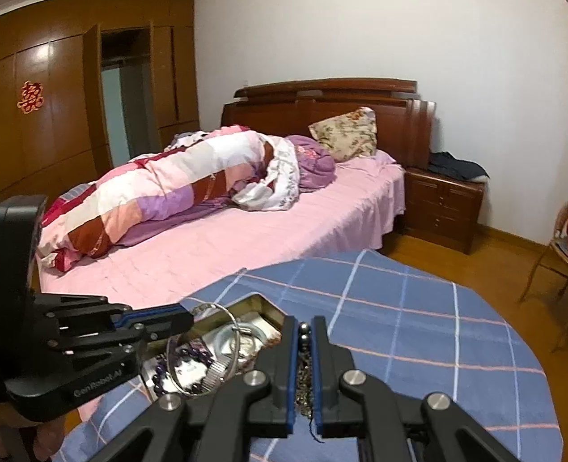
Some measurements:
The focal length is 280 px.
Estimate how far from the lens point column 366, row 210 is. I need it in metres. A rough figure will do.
about 1.2m
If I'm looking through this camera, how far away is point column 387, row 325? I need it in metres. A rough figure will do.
about 0.4m
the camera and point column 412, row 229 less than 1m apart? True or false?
false
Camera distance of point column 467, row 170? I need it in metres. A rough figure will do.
about 1.5m
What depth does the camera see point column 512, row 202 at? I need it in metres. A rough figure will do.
about 1.5m
